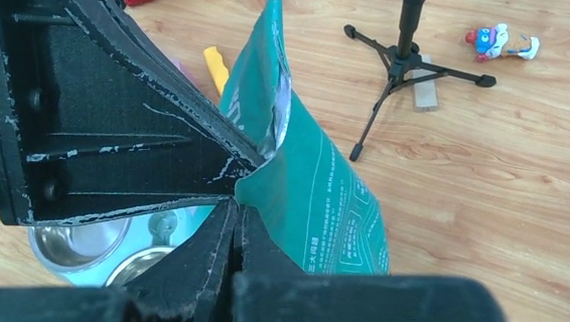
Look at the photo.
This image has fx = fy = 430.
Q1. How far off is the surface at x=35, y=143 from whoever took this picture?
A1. 120 millimeters.

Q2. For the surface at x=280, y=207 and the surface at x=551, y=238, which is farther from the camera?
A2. The surface at x=551, y=238.

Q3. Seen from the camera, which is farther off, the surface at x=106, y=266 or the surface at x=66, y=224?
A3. The surface at x=106, y=266.

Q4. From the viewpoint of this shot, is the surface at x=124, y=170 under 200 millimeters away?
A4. Yes.

